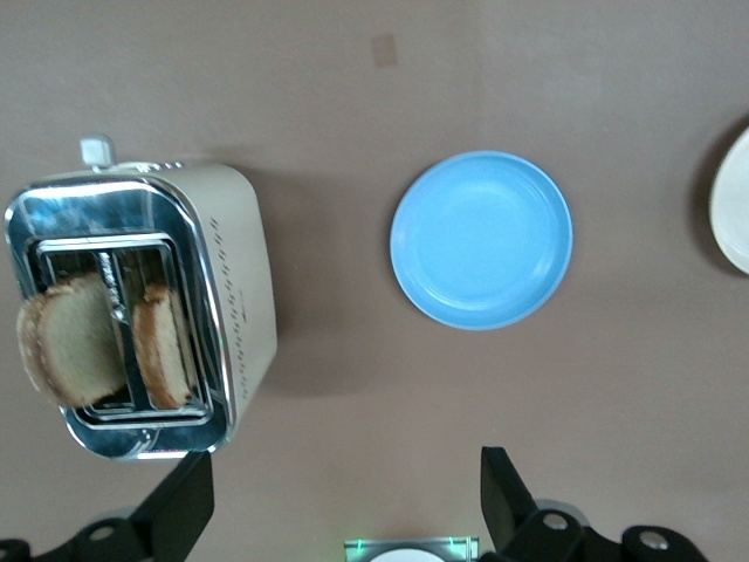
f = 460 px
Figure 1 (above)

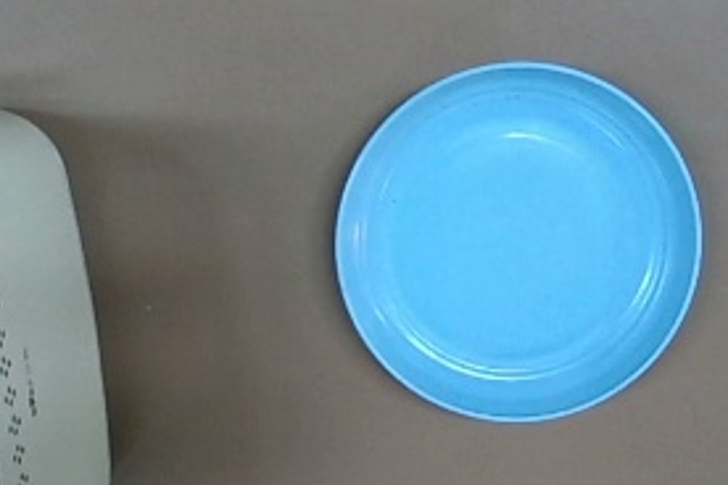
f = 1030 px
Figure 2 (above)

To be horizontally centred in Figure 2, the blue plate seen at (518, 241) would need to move left.
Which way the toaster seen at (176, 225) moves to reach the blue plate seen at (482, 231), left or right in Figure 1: right.
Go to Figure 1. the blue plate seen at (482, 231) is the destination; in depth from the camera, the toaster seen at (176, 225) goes farther
